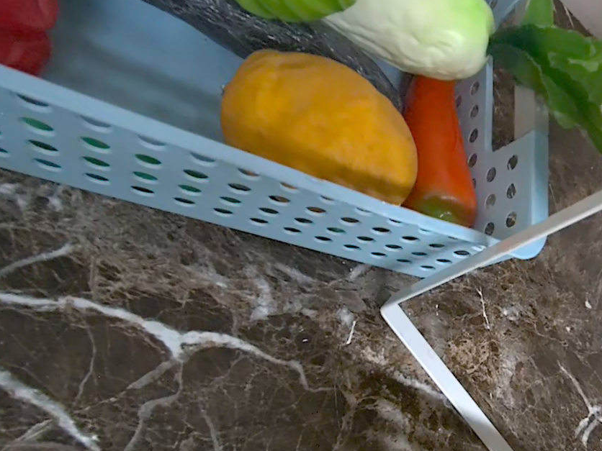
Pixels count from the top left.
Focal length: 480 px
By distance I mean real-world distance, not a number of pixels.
[INFO] dist point <48, 150> to point <364, 139>: 10.8 cm
[INFO] measured depth of point <12, 136>: 19.2 cm
[INFO] farther from lens, point <397, 55> or point <364, 139>: point <397, 55>
[INFO] point <32, 121> depth: 17.7 cm
[INFO] point <272, 244> range from camera: 25.4 cm
[INFO] point <41, 111> range from camera: 16.6 cm
[INFO] distance from camera to point <48, 150>: 19.9 cm
